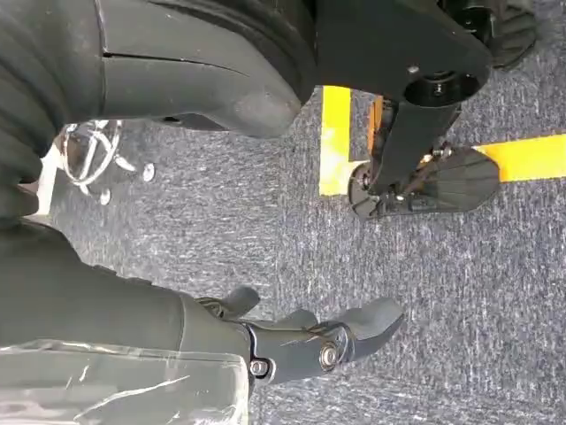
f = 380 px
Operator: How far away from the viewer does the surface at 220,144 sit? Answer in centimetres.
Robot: approx. 98.4 cm
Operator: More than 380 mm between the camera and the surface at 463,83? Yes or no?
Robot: no
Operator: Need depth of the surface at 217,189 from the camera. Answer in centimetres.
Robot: approx. 96.2 cm
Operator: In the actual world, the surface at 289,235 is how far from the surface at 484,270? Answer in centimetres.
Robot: approx. 38.2 cm
